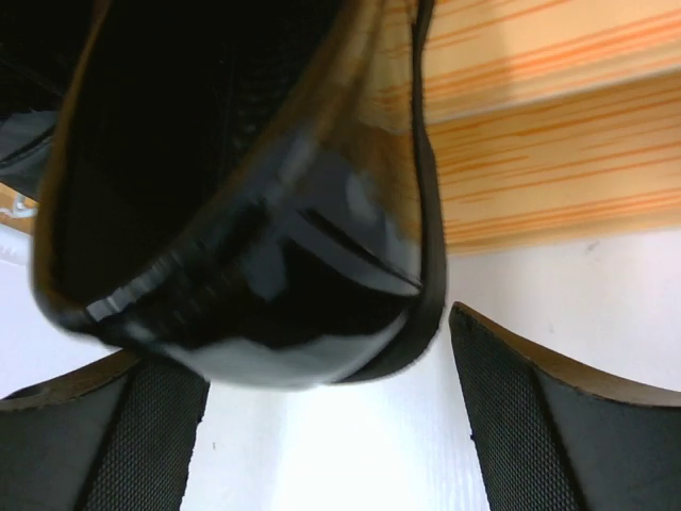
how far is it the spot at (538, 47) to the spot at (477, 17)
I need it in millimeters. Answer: 28 mm.
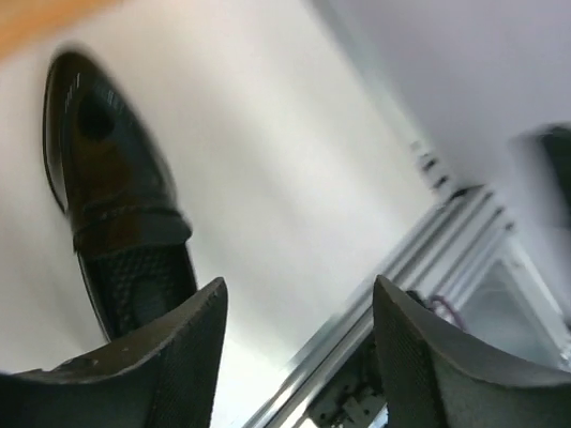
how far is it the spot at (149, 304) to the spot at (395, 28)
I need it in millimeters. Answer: 464 mm.
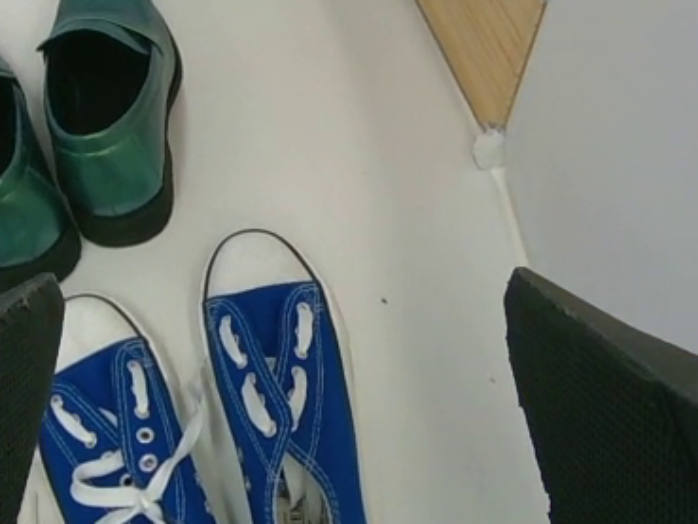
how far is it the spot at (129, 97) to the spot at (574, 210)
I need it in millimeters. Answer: 326 mm.
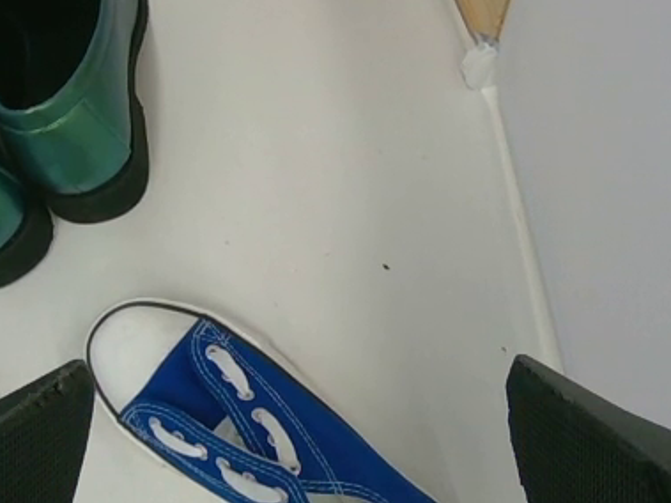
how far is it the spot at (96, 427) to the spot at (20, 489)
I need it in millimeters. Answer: 321 mm.
